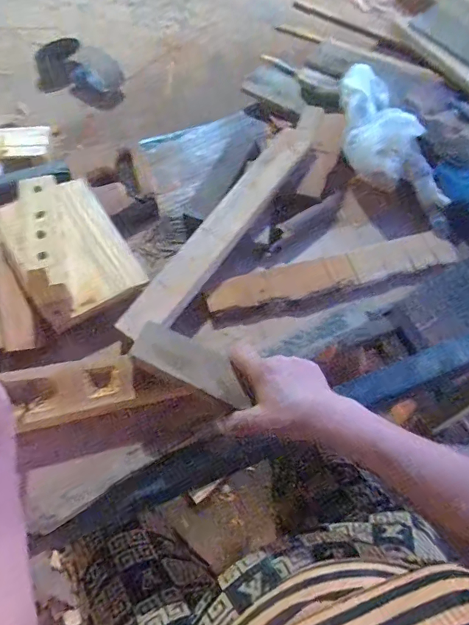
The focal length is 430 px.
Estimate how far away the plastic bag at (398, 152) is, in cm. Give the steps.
Opposite edges: (352, 65), (446, 237)
Physical span: about 28.1 cm
Span in pixels = sqrt((446 - 352)^2 + (237 - 65)^2) = 196 px
Depth = focal length * physical span / span in pixels = 430 * 28.1 / 196 = 61.6 cm
